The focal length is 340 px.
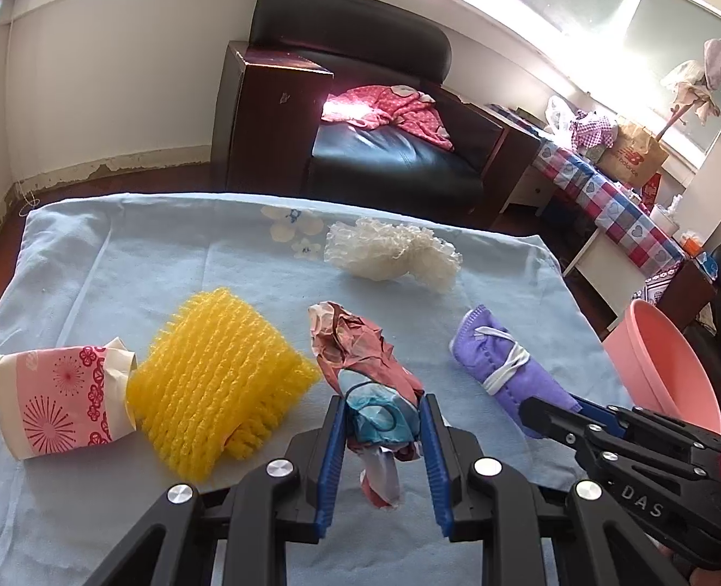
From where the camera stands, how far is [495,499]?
6.1cm

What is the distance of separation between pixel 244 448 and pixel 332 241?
0.15m

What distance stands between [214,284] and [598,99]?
99.02 inches

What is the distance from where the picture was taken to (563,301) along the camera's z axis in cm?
30.0

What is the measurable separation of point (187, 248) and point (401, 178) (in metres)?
0.69

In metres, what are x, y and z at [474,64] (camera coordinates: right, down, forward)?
(0.537, -1.164, 1.329)

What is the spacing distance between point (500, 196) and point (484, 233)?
0.80m

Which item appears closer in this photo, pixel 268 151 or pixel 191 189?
pixel 268 151

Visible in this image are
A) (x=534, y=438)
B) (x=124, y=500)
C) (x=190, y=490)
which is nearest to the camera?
(x=190, y=490)

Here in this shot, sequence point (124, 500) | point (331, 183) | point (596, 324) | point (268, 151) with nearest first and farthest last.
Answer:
point (124, 500) → point (268, 151) → point (331, 183) → point (596, 324)

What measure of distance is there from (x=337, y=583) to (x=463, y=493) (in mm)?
93

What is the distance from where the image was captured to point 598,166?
139.2 centimetres

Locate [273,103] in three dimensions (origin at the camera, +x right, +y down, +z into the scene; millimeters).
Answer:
(-176, -373, 570)

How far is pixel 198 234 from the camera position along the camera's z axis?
227mm

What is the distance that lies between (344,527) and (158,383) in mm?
107

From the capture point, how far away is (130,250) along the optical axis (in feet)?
0.66

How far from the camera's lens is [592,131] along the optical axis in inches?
50.57

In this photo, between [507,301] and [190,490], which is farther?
[507,301]

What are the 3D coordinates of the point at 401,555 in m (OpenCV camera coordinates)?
(0.017, 0.122, 0.121)

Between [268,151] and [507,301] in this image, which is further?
[268,151]

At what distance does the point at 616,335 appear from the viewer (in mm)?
290

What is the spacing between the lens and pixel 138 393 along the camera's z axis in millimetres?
121

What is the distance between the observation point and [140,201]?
216 mm
